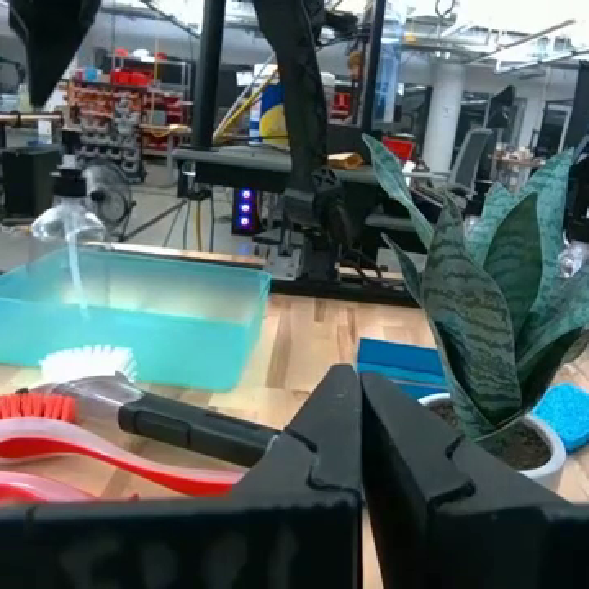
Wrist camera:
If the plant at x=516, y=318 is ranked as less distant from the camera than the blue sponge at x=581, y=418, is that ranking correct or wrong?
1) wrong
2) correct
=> 2
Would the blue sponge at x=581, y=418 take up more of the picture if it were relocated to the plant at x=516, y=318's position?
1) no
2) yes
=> 2
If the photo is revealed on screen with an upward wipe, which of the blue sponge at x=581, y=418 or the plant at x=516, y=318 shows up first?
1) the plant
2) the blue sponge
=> 2
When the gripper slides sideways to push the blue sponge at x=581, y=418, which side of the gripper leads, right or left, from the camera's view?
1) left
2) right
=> 2
